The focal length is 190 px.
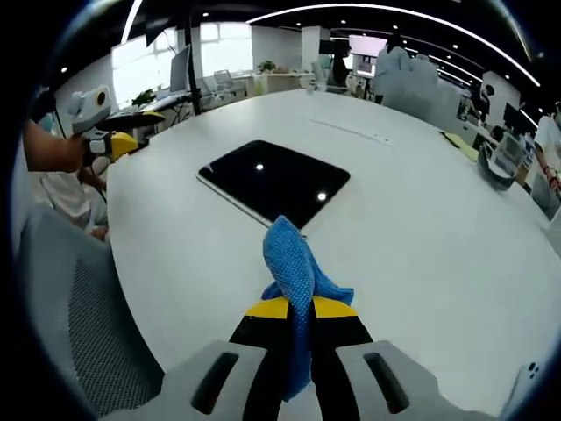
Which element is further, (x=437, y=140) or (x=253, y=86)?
(x=253, y=86)

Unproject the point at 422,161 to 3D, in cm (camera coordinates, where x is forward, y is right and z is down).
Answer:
(35.0, 31.4, -12.6)

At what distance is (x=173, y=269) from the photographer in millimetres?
174

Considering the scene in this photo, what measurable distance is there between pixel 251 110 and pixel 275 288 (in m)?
0.680

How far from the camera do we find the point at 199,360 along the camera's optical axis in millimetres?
45

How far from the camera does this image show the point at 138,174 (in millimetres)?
330

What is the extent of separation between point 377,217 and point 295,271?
0.547ft

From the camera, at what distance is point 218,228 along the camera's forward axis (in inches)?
8.54

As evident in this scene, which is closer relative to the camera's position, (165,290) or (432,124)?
(165,290)

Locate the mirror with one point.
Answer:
[274, 182]

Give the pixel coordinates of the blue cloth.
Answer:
[295, 268]

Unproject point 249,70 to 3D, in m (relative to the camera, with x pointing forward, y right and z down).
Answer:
(4.002, -1.186, -4.092)

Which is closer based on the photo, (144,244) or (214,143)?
(144,244)

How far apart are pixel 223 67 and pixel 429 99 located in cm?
502.2

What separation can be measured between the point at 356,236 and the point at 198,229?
19.5 cm

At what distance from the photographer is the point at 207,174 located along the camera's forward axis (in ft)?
0.961

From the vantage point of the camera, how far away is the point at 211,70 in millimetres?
3366

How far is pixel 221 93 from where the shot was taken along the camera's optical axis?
10.090 ft

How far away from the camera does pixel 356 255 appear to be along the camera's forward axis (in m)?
0.189
